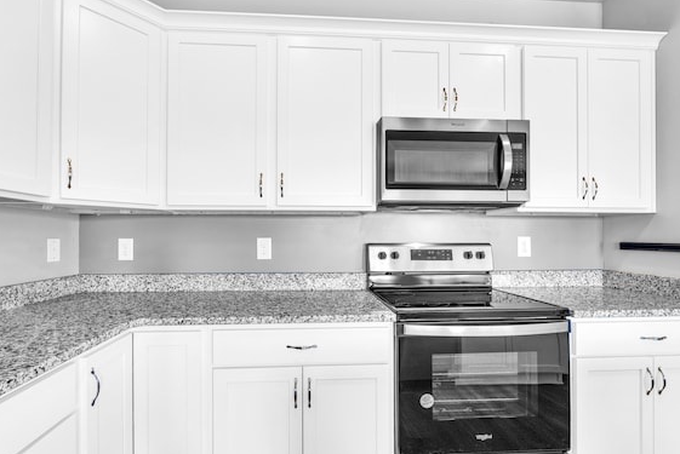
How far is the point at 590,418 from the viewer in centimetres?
182

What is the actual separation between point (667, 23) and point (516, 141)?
107 centimetres

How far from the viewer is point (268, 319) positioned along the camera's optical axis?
1.68 m

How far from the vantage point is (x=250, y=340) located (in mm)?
1670

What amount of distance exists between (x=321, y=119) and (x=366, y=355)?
3.73 feet

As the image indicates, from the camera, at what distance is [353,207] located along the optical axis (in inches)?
82.3

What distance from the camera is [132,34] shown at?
186 centimetres

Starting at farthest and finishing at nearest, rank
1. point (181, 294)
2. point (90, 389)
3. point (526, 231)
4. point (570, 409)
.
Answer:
point (526, 231)
point (181, 294)
point (570, 409)
point (90, 389)

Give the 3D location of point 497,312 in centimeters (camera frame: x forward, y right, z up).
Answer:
(179, 66, -37)

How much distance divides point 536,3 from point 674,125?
1.08 m

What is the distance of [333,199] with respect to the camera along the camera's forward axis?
208 cm

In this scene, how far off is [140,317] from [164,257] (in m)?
0.73

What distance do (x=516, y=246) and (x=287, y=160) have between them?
147cm

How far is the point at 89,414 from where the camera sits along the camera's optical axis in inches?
49.6

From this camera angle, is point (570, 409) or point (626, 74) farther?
point (626, 74)

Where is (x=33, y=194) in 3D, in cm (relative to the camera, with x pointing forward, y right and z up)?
(145, -110, 12)

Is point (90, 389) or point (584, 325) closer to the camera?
point (90, 389)

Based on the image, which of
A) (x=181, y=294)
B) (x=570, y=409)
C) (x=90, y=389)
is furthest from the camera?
(x=181, y=294)

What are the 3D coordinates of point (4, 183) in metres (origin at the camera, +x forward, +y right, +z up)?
(1.28, -1.06, 0.14)

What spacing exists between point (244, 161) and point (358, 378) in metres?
1.13

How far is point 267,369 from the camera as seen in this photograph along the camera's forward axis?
1.67m

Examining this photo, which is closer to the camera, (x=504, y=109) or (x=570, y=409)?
(x=570, y=409)

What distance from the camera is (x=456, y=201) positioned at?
6.90 ft
